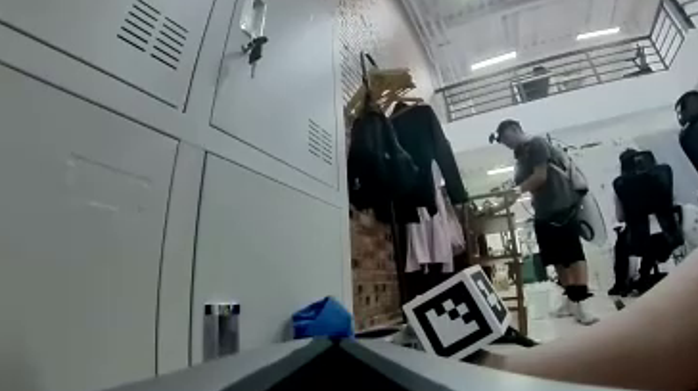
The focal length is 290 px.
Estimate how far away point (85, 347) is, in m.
0.15
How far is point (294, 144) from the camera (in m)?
0.41
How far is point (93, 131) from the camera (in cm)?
18.2
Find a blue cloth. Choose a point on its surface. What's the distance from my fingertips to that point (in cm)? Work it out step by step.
Where the fingertips would meet: at (352, 334), depth: about 11.0 cm
Blue cloth: at (319, 321), depth: about 29.5 cm
Forward = object depth - fingertip depth = 29.5 - 11.0 = 18.5 cm
Right of the fingertips: about -2.2 cm
Down from the fingertips: about 7.4 cm
Distance = sqrt(forward^2 + right^2 + down^2) = sqrt(18.5^2 + (-2.2)^2 + 7.4^2) = 20.0 cm
